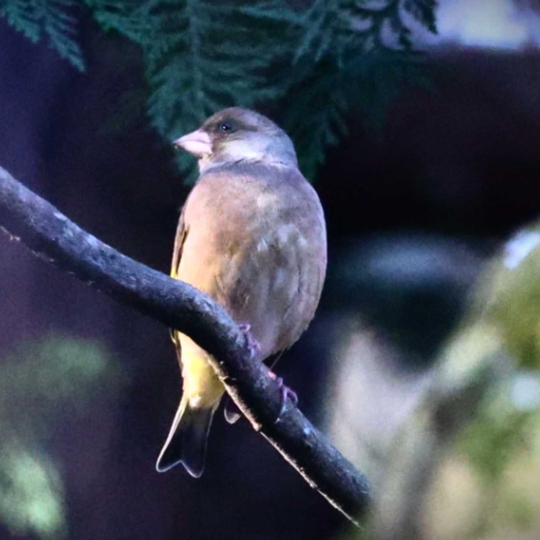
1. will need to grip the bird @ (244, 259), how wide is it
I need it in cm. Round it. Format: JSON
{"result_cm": 6}
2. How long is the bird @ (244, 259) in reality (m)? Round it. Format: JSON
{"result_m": 0.14}
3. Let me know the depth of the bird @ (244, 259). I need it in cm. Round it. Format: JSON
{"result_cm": 61}
